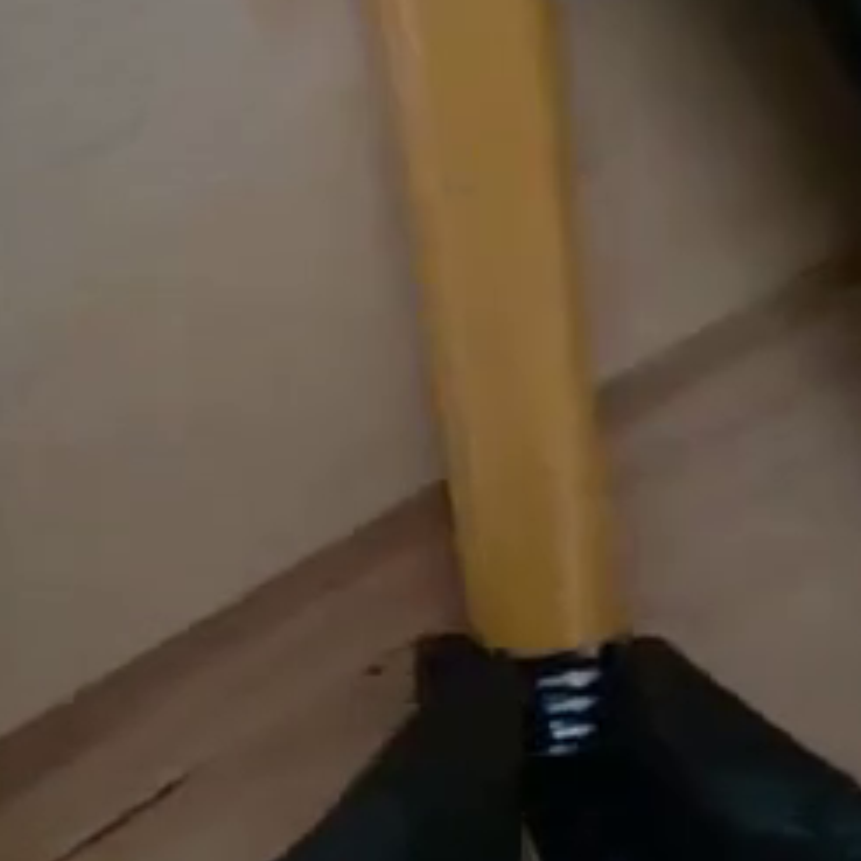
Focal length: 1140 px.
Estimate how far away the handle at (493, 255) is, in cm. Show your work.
Actual size ≈ 1.4 cm
Edges: (417, 263), (571, 247)
Size in pixels = sqrt((571 - 417)^2 + (263 - 247)^2) = 155 px
Depth = focal length * actual size / size in pixels = 1140 * 1.4 / 155 = 10.3 cm
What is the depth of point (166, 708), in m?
0.110
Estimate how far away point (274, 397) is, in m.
0.109
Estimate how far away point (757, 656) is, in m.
0.109
